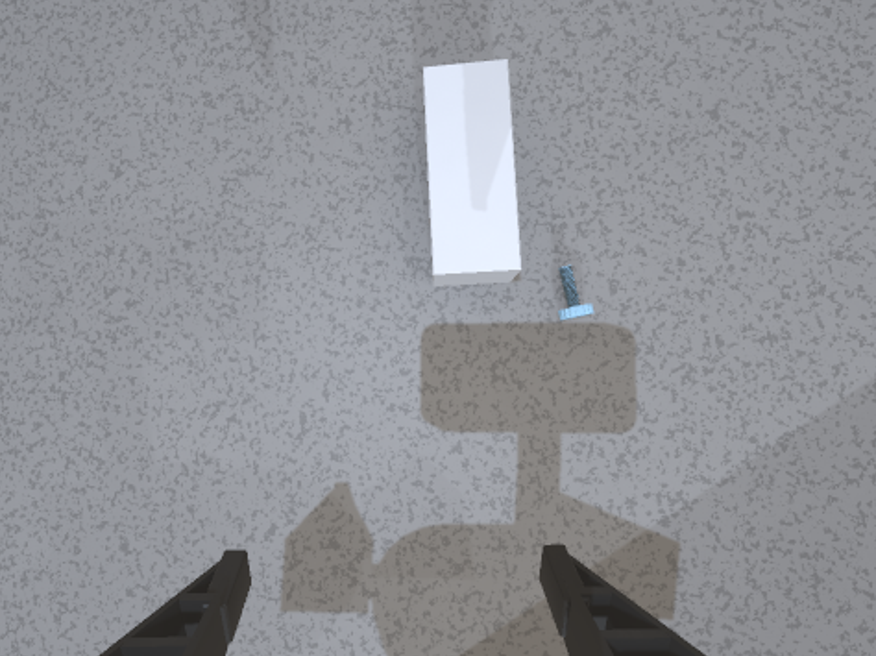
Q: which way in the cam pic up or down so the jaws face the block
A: up
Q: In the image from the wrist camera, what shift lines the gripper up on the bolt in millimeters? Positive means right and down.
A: [79, -45]
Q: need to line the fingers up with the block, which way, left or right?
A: right
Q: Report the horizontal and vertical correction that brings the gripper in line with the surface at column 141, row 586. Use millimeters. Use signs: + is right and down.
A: [-121, 90]
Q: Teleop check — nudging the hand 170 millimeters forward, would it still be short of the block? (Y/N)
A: N.
